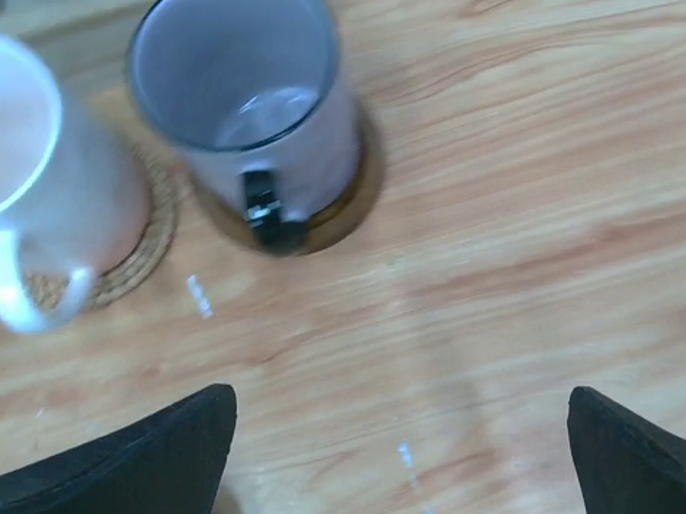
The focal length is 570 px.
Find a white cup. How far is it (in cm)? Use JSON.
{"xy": [54, 190], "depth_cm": 23.5}
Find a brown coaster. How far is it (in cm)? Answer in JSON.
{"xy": [337, 219], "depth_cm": 30.8}
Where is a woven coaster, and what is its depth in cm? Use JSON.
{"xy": [47, 288], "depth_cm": 31.1}
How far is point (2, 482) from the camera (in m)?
0.084
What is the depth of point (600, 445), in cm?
12.4
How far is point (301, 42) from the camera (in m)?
0.262
